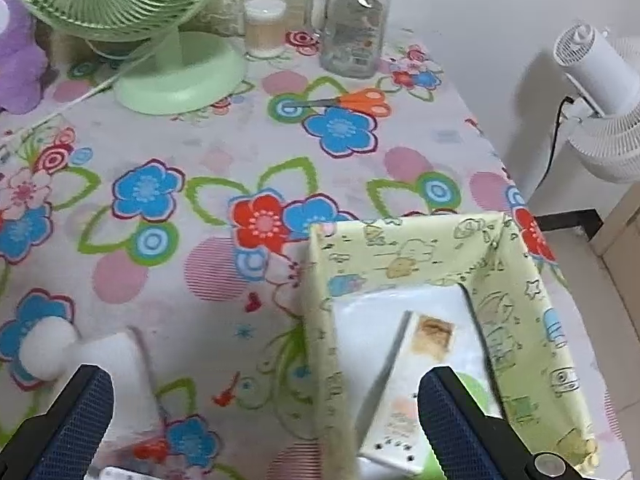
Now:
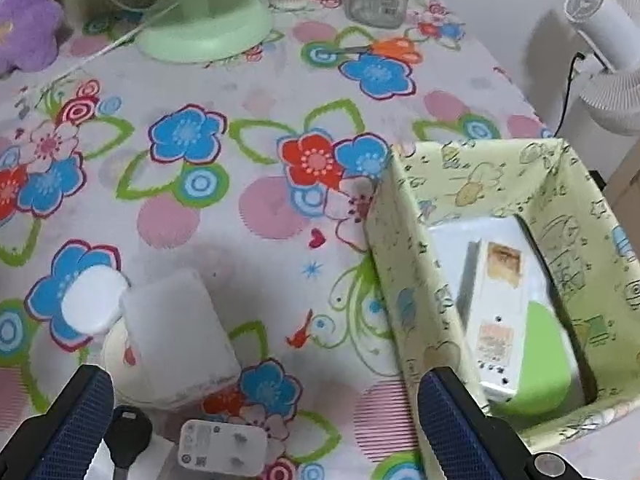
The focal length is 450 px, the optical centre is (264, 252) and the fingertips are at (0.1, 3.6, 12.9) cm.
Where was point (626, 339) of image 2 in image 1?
[548, 425]
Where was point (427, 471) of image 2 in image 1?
out of view
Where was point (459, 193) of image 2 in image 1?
[390, 267]
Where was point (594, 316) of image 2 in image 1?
[521, 396]
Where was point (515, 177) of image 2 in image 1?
[452, 251]
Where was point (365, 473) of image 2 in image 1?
out of view
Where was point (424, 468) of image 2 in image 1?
out of view
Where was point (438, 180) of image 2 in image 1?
[363, 256]
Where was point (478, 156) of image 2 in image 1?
[406, 233]
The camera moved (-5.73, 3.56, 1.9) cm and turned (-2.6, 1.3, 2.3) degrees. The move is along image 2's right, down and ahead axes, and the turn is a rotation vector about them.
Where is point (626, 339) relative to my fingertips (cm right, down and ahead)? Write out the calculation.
In image 1: (548, 425)
Lens distortion: too large to triangulate
Depth ≈ 22.2 cm
Right of the camera ≈ 24.1 cm
Down from the camera ≈ 5.8 cm
Offset = (right, down, depth) − fingertips = (24.1, 5.8, 22.2) − (0.1, 3.6, 12.9) = (24.0, 2.2, 9.3) cm
Between the fingers? no
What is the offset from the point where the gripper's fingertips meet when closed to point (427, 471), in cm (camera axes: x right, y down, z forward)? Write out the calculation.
In image 1: out of view, so can't triangulate
Depth ≈ 24.1 cm
Right of the camera ≈ 10.1 cm
Down from the camera ≈ 13.6 cm
Offset = (right, down, depth) − fingertips = (10.1, 13.6, 24.1) − (0.1, 3.6, 12.9) = (10.0, 10.0, 11.2) cm
Between the fingers? no
